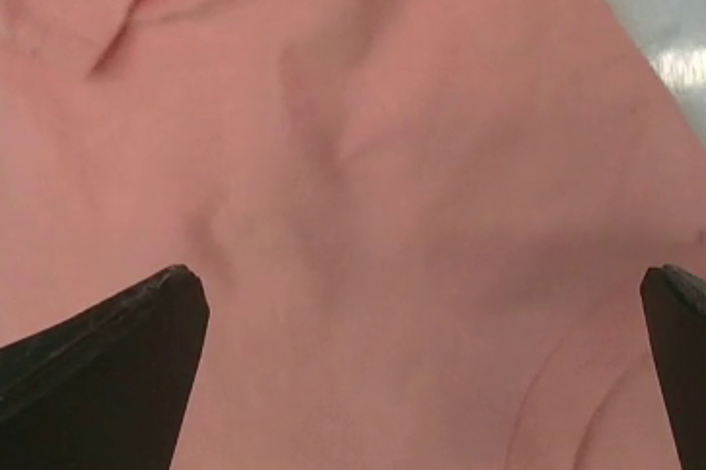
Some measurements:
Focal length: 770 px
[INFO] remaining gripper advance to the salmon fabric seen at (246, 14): 10.8 centimeters.
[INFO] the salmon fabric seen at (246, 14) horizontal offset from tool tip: Left 5.4 centimeters.
